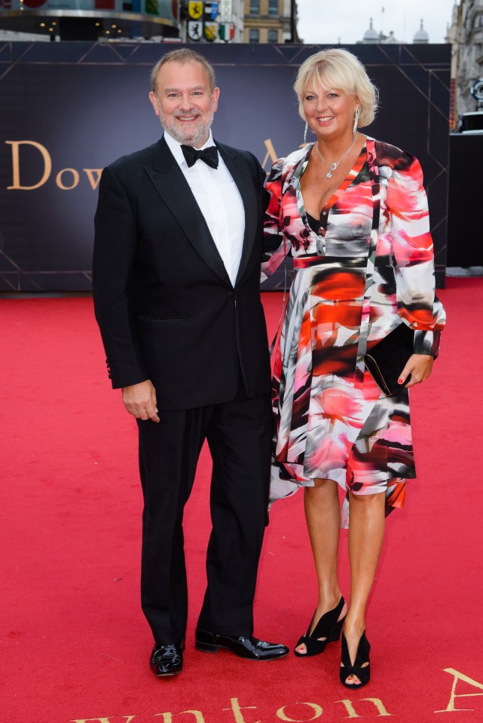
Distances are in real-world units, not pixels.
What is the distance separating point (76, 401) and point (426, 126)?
6.38 meters

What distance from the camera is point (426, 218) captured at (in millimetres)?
2590

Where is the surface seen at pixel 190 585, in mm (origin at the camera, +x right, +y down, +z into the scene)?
(-185, 809, 3332)

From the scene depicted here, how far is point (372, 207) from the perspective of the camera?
8.46 ft

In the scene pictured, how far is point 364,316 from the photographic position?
263 cm

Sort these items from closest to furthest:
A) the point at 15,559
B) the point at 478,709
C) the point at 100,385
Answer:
1. the point at 478,709
2. the point at 15,559
3. the point at 100,385

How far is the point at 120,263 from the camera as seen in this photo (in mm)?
2514

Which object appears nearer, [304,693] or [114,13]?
[304,693]

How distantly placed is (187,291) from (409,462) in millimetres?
818

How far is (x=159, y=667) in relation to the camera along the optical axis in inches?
104

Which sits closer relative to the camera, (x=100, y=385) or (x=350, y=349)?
(x=350, y=349)

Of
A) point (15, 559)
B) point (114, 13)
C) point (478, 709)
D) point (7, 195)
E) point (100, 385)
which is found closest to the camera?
point (478, 709)

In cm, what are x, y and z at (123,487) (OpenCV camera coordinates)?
(-57, 60, 441)

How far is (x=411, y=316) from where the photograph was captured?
8.57 ft

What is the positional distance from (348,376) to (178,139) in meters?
0.83

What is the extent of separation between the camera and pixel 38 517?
13.1 feet

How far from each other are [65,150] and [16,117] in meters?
0.67

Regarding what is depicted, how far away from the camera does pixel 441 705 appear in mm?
2469

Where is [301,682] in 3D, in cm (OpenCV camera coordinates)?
(17, 91, 260)

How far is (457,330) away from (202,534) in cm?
542

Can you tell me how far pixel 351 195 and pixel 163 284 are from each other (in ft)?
1.91

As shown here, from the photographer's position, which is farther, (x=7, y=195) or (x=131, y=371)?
(x=7, y=195)

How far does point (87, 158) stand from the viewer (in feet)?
35.5
